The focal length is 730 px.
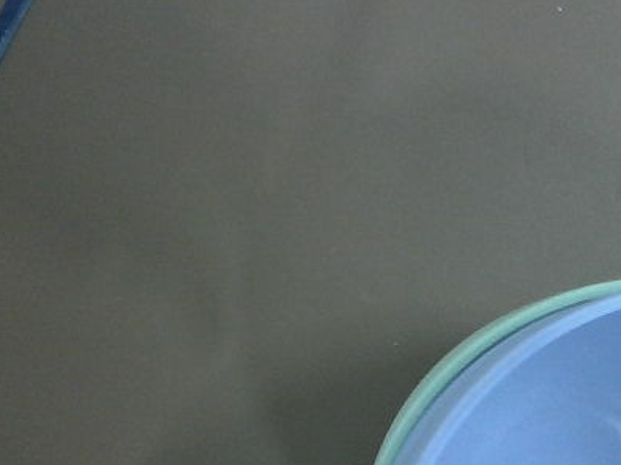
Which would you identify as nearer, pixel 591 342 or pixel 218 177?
pixel 591 342

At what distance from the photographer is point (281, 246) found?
242mm

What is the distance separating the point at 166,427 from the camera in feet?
0.80

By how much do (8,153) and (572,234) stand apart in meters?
0.19

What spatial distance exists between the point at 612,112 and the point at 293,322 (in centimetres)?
12.8

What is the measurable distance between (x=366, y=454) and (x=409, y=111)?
11.6 cm

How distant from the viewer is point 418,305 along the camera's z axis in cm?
24.3

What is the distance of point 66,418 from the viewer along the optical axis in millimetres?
241

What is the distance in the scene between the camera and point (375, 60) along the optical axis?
241 mm

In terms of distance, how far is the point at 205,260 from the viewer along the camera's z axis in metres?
0.24

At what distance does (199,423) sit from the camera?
243mm

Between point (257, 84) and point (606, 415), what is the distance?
14.9 centimetres

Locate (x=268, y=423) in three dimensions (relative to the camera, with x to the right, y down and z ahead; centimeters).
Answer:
(-1.4, 6.4, 24.3)

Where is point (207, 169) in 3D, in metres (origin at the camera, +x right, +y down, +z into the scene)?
(-0.034, -0.021, 0.241)

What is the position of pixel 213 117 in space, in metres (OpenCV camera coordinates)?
(-0.031, -0.037, 0.240)

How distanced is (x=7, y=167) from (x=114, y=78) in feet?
0.15

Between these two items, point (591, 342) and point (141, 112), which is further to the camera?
point (141, 112)

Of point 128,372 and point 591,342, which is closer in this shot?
point 591,342

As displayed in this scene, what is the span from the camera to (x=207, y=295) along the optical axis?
0.792 feet

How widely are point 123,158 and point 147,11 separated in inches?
1.88

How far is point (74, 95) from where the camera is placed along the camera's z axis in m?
0.24
